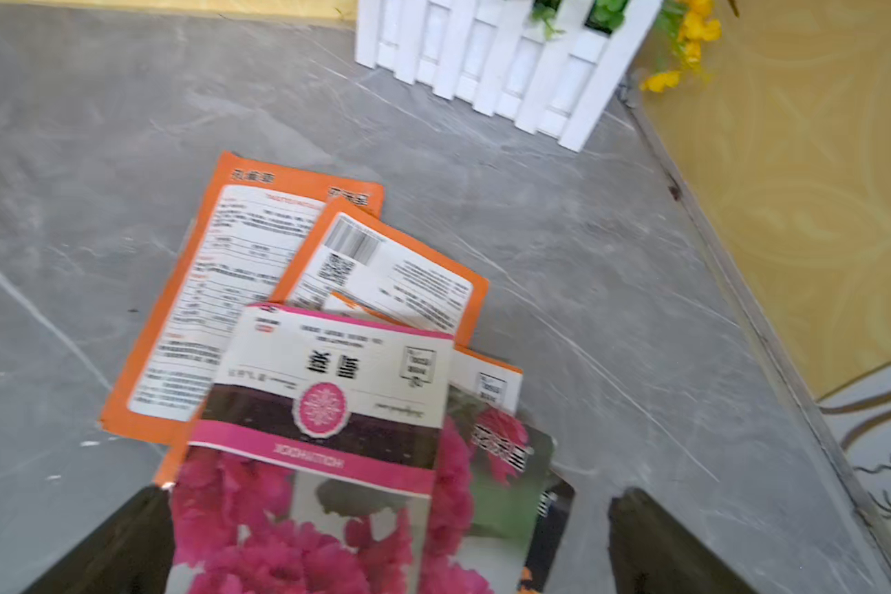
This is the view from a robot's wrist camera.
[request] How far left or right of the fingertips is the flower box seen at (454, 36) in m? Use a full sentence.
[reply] The sideways correction needed to align the end effector with the flower box seen at (454, 36) is 0.052 meters to the right.
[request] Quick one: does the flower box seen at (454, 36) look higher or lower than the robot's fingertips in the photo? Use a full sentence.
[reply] The flower box seen at (454, 36) is higher in the photo.
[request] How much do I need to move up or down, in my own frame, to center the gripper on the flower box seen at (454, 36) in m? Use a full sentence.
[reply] Relative to where the jaws point in the wrist view, the flower box seen at (454, 36) is 0.064 meters up.
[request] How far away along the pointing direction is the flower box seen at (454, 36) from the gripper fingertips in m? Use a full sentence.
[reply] The fingertips would draw level with the flower box seen at (454, 36) after a forward move of 0.313 meters.
